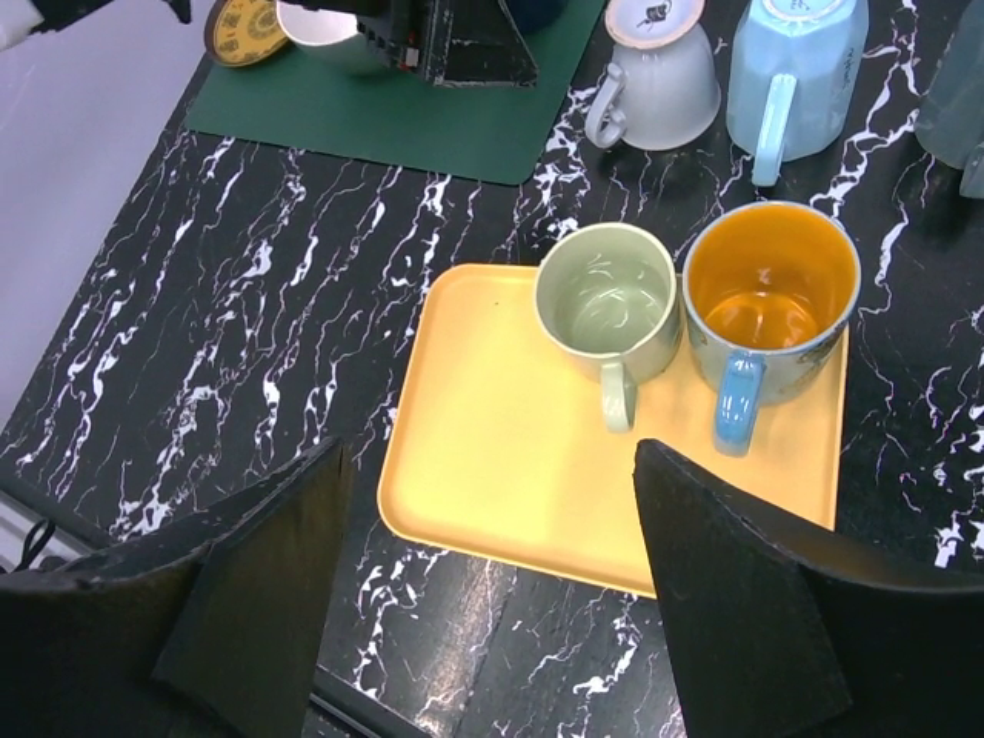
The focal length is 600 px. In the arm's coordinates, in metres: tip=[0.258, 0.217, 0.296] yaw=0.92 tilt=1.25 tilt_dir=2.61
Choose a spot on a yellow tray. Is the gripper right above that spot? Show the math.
Yellow tray: pixel (503, 469)
Where the gripper would land: (644, 544)
Gap right in the picture ≈ -0.096 m
Gap up in the picture ≈ 0.057 m
Picture right, in the arm's axes = (cos(yaw), sin(yaw)) = (cos(0.92), sin(0.92)) = (0.606, 0.796)
Picture up, in the arm's axes = (-sin(yaw), cos(yaw)) = (-0.796, 0.606)
Move = gap right × picture right + gap up × picture up = -0.096 × (0.606, 0.796) + 0.057 × (-0.796, 0.606) = (-0.104, -0.042) m
Goal = tip + move = (0.258, 0.217) + (-0.104, -0.042) = (0.154, 0.175) m
Distance to move = √((-0.104)² + (-0.042)²) = 0.112 m
Lined up (within 0.02 m)? 0.112 ≥ 0.02, so no
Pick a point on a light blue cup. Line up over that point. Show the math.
Light blue cup: pixel (797, 49)
Where the gripper would land: (644, 544)
Gap right in the picture ≈ 0.129 m
Gap up in the picture ≈ 0.271 m
Picture right, in the arm's axes = (cos(yaw), sin(yaw)) = (cos(0.92), sin(0.92)) = (0.606, 0.796)
Picture up, in the arm's axes = (-sin(yaw), cos(yaw)) = (-0.796, 0.606)
Move = gap right × picture right + gap up × picture up = 0.129 × (0.606, 0.796) + 0.271 × (-0.796, 0.606) = (-0.138, 0.267) m
Goal = tip + move = (0.258, 0.217) + (-0.138, 0.267) = (0.120, 0.484) m
Distance to move = √((-0.138)² + 0.267²) = 0.301 m
Lined up before moving (within 0.02 m)? 0.301 ≥ 0.02, so no
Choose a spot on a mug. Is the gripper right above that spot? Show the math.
Mug: pixel (606, 300)
Where the gripper would land: (644, 544)
Gap right in the picture ≈ -0.009 m
Gap up in the picture ≈ 0.173 m
Picture right, in the arm's axes = (cos(yaw), sin(yaw)) = (cos(0.92), sin(0.92)) = (0.606, 0.796)
Picture up, in the arm's axes = (-sin(yaw), cos(yaw)) = (-0.796, 0.606)
Move = gap right × picture right + gap up × picture up = -0.009 × (0.606, 0.796) + 0.173 × (-0.796, 0.606) = (-0.143, 0.098) m
Goal = tip + move = (0.258, 0.217) + (-0.143, 0.098) = (0.115, 0.315) m
Distance to move = √((-0.143)² + 0.098²) = 0.173 m
Lined up (within 0.02 m)? 0.173 ≥ 0.02, so no
